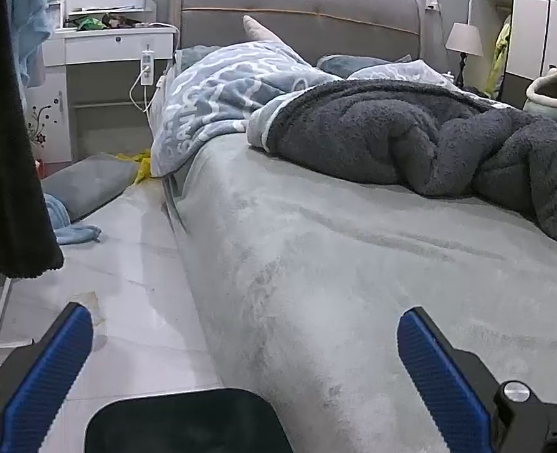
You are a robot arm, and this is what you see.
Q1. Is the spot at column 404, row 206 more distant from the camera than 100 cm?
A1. No.

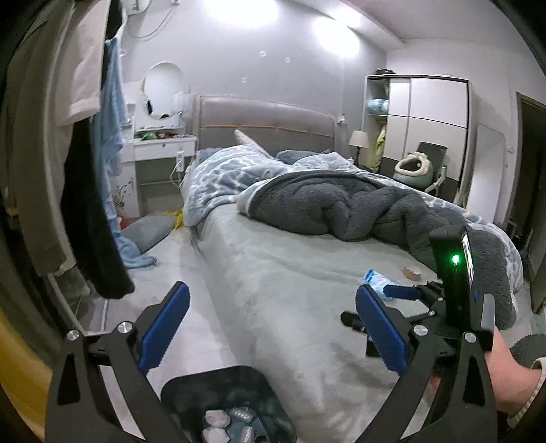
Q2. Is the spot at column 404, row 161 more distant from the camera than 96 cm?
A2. Yes.

